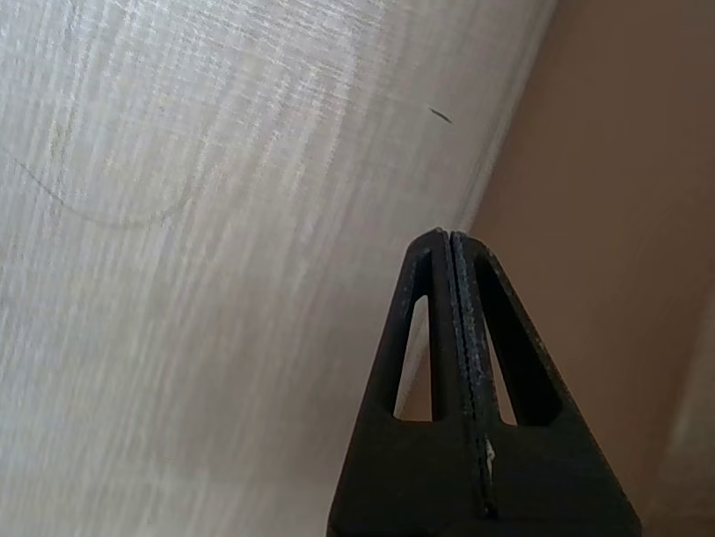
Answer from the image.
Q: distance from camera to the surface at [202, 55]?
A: 192 millimetres
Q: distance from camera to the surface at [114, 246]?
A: 205 millimetres
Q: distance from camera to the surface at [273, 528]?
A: 271 millimetres
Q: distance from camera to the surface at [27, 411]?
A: 217 millimetres
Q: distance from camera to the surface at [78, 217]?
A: 199 millimetres
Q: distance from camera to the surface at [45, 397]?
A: 218 millimetres
